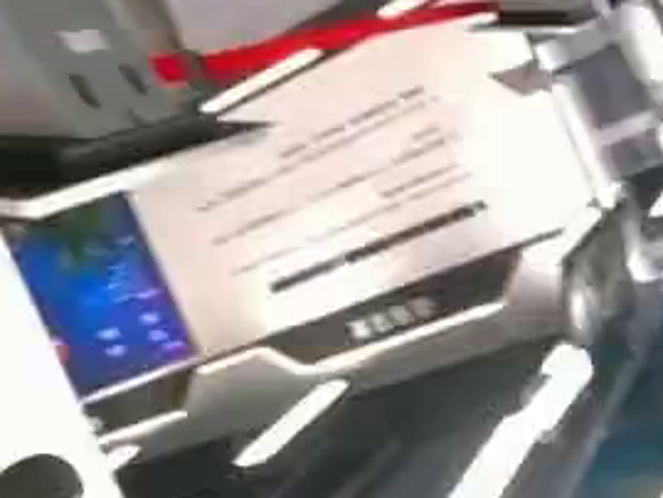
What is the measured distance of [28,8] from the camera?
121.7 centimetres

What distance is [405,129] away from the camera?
7.265 meters

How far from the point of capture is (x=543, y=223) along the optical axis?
23.199 feet

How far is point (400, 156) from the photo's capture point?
287.43 inches

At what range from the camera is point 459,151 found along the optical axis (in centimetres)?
718.0

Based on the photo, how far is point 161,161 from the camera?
123.0 centimetres
